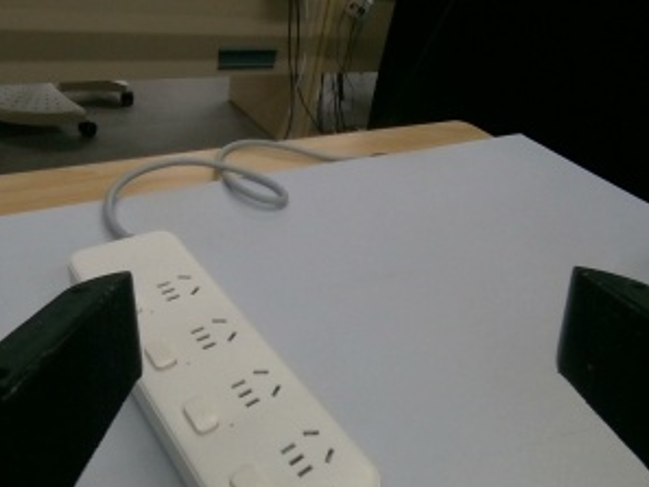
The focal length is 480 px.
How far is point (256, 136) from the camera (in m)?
1.909
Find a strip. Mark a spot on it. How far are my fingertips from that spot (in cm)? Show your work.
Where the fingertips would meet: pixel (340, 293), depth: about 11.4 cm
Strip: pixel (219, 383), depth: about 23.9 cm
Ahead = object depth - fingertip depth = 23.9 - 11.4 = 12.5 cm
Right of the fingertips: about -5.0 cm
Down from the fingertips: about 5.3 cm
Total distance = sqrt(ahead^2 + right^2 + down^2) = sqrt(12.5^2 + (-5.0)^2 + 5.3^2) = 14.5 cm
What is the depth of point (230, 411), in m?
0.227
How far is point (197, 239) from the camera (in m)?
0.375
